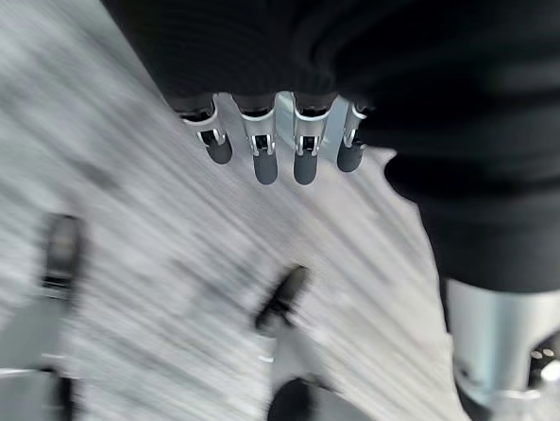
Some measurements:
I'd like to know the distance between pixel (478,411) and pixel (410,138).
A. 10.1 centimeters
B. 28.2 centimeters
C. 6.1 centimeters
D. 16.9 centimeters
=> B
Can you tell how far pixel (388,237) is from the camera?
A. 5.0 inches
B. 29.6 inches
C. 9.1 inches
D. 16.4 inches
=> B
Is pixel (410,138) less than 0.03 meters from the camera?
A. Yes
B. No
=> B
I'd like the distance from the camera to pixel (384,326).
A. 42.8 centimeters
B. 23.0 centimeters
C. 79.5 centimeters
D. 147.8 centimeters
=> C
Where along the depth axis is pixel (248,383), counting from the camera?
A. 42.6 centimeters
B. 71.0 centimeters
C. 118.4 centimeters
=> B
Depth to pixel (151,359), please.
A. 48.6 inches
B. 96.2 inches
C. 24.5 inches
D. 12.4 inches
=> C
